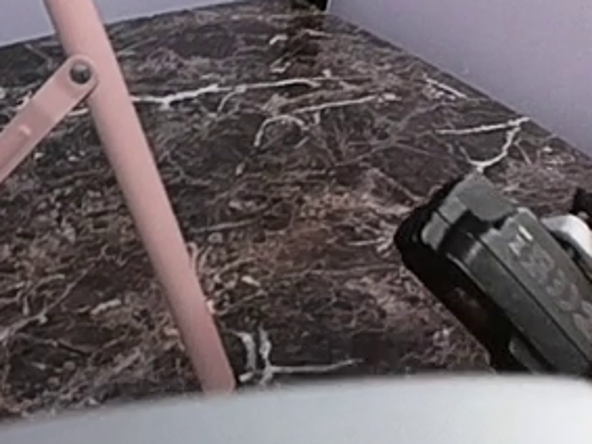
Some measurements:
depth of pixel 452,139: 542 mm
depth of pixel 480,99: 619 mm
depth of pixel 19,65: 509 mm
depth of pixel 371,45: 669 mm
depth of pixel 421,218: 160 mm
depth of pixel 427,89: 608 mm
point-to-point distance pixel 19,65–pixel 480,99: 386 mm
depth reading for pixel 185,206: 399 mm
